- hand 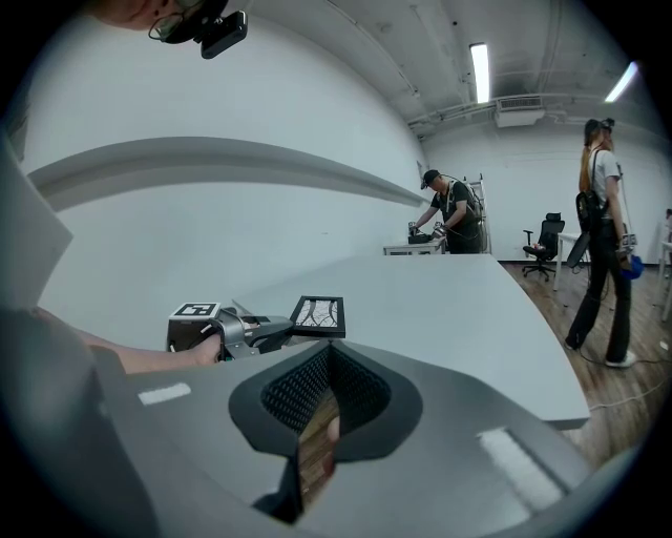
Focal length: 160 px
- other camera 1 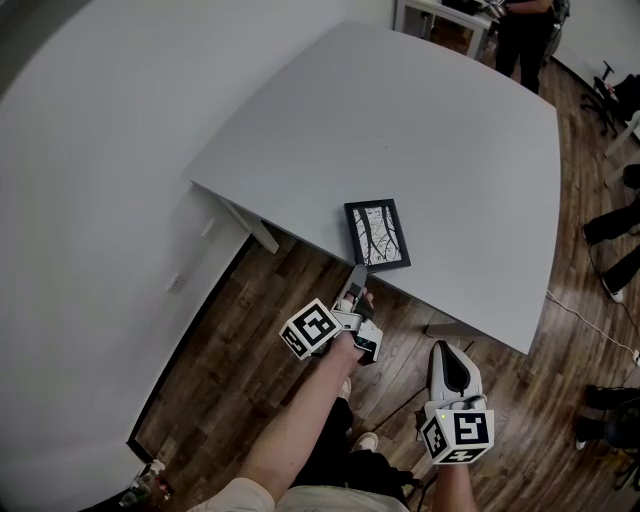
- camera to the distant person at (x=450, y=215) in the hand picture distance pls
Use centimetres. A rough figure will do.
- 130cm
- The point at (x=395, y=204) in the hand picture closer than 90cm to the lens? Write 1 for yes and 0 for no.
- 0
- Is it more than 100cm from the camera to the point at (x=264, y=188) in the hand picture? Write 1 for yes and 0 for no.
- 0
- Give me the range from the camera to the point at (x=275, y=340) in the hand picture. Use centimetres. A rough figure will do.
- 23cm
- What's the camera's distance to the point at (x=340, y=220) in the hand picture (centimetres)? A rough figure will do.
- 122cm
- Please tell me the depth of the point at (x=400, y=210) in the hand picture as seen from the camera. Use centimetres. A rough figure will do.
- 207cm
